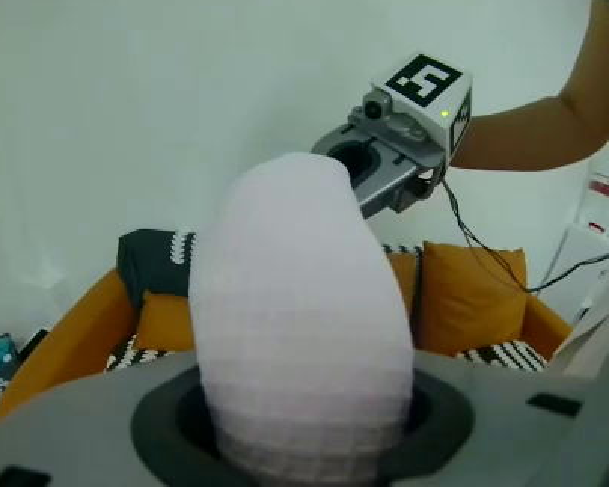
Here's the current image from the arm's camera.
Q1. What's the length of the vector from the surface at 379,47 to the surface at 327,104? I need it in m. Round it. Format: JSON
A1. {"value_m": 0.25}

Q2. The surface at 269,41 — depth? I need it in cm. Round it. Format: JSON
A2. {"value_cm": 49}

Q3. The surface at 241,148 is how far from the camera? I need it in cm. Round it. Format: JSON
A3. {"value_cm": 60}

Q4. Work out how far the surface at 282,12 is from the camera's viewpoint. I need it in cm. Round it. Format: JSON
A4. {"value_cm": 46}

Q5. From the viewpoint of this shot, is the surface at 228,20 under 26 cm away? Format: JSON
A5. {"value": false}

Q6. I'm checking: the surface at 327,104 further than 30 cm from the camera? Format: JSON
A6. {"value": true}

